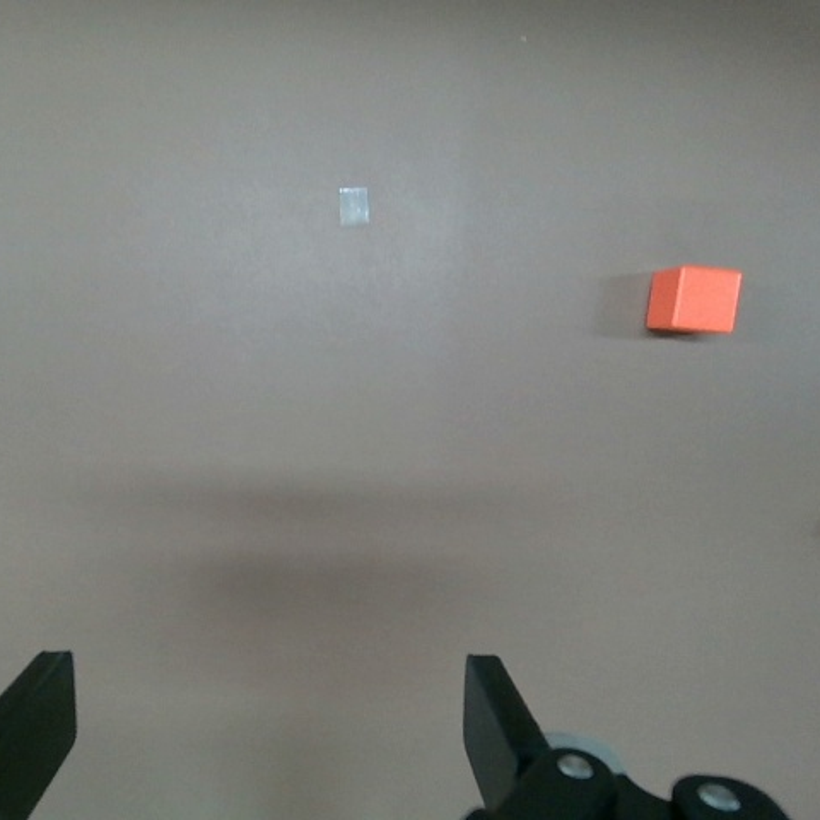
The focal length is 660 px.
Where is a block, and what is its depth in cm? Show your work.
Location: (694, 298)
Endpoints: (690, 332), (697, 267)
Apparent span = sqrt((697 - 690)^2 + (332 - 267)^2) = 65 px
Actual span: about 5.1 cm
Distance = focal length * actual span / apparent span = 660 * 5.1 / 65 = 51.8 cm
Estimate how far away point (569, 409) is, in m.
0.58
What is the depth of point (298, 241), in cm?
57.2
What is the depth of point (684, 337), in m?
0.57
